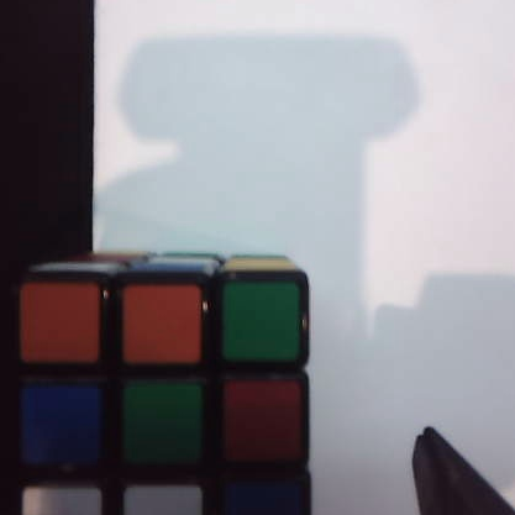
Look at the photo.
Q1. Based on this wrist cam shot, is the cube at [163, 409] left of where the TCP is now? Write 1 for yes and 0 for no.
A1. 1

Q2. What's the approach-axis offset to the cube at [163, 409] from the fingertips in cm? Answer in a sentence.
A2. The approach-axis offset between the TCP and the cube at [163, 409] is 1.1 cm.

